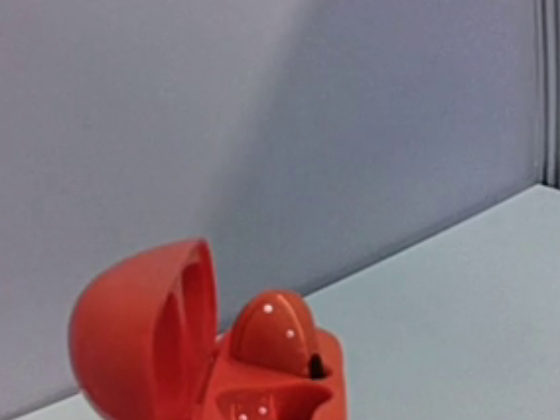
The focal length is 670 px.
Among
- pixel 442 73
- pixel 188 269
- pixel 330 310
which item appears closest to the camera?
pixel 188 269

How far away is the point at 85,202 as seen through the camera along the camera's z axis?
0.603 m

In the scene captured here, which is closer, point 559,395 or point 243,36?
point 559,395

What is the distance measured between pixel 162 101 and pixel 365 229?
0.321 metres

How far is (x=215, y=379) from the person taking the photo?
0.092 metres

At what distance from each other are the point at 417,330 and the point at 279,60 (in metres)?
0.316

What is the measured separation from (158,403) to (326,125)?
677 mm

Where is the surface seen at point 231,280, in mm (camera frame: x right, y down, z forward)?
(-52, 77, 725)

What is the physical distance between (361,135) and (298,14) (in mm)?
168

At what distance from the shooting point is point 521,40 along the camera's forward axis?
0.917 meters

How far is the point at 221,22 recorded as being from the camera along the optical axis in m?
0.634

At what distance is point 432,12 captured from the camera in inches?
31.35

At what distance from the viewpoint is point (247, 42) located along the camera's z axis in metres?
0.656

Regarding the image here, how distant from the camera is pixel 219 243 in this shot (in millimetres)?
703

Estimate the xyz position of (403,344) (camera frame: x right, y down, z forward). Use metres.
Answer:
(0.125, 0.136, 0.667)

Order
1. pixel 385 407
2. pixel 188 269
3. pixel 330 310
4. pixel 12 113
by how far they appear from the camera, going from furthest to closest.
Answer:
pixel 330 310, pixel 385 407, pixel 12 113, pixel 188 269

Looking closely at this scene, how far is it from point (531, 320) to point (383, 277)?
0.193 metres

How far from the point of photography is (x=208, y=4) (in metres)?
0.620

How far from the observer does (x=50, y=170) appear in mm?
575

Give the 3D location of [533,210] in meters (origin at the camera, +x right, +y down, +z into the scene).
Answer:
(0.364, 0.002, 0.919)

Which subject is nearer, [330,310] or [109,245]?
[109,245]

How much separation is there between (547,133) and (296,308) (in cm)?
99.9
